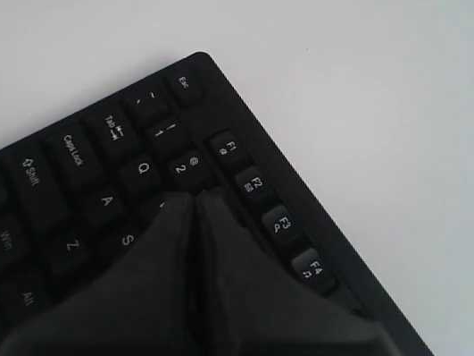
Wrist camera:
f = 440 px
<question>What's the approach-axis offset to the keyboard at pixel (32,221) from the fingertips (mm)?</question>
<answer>49 mm</answer>
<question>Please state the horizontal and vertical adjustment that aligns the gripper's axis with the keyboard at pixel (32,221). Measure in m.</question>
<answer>left 0.062 m / down 0.023 m</answer>
